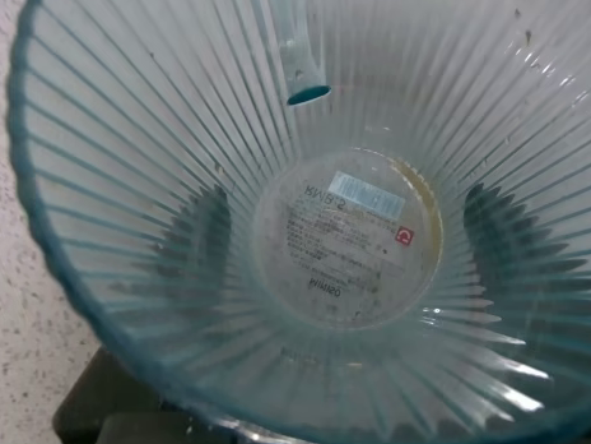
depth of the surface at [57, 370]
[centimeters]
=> 20.8 cm.
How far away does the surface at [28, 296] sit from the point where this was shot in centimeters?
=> About 22.1 cm from the camera.
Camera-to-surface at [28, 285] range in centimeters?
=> Roughly 22.3 cm.
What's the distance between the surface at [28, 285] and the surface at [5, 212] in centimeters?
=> Close to 4.6 cm.
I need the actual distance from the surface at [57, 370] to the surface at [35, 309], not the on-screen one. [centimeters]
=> Around 3.5 cm, point to point.
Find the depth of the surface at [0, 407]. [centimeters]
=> It's about 21.3 cm away.
